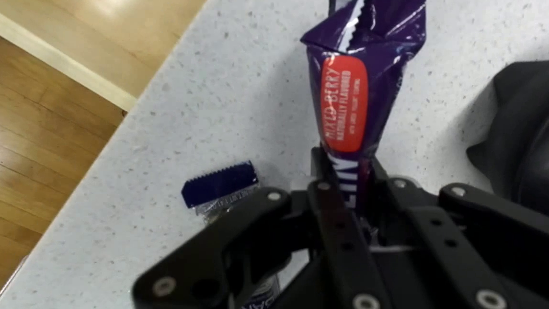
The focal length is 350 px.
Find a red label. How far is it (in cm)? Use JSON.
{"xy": [344, 71], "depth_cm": 12.1}
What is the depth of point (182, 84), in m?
0.188
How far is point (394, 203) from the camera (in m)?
0.118
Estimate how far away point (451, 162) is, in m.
0.243
